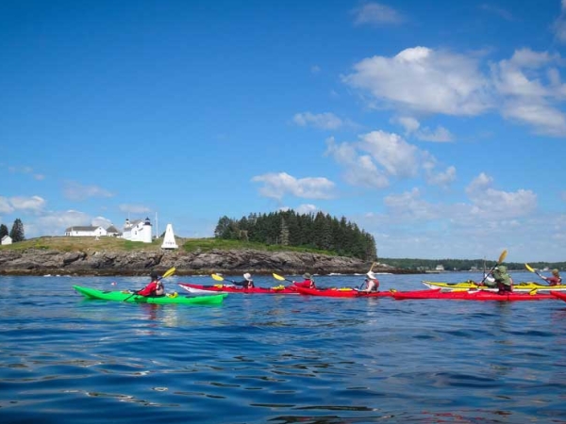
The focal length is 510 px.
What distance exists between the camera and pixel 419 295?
3126cm

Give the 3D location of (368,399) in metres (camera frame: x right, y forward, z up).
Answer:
(1.43, 8.60, -3.15)

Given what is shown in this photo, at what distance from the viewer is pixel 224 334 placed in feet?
56.4

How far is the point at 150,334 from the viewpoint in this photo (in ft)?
55.5

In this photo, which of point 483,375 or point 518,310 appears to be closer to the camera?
point 483,375

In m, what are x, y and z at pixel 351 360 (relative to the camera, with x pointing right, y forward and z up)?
(1.65, 12.41, -3.59)

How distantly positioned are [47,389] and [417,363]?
782 cm

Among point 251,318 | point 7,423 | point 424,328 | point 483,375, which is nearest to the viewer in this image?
point 7,423

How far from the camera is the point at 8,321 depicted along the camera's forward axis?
20.1 metres

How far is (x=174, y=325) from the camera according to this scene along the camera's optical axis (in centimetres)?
1943

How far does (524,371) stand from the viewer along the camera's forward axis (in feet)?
36.2

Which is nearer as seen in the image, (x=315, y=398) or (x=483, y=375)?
(x=315, y=398)

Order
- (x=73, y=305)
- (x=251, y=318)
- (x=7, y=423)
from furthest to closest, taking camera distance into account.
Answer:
(x=73, y=305), (x=251, y=318), (x=7, y=423)

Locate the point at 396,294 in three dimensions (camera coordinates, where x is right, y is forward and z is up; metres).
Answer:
(6.96, 31.53, -5.07)

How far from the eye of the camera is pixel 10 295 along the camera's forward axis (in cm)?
3590

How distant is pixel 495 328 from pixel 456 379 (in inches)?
372

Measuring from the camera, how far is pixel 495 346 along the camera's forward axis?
14565 mm

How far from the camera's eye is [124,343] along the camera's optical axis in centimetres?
1479

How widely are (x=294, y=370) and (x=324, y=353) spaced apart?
93.2 inches

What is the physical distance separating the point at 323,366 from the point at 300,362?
2.64ft

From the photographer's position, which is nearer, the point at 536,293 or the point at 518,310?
the point at 518,310

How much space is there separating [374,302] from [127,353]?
19.0m

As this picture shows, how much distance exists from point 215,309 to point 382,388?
17.6m
